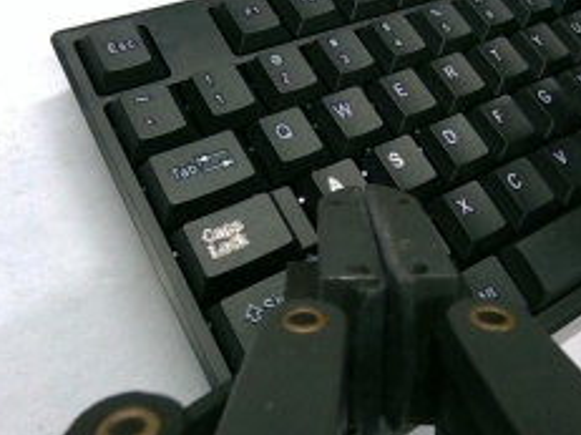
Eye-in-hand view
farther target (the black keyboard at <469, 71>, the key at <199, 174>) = The black keyboard.
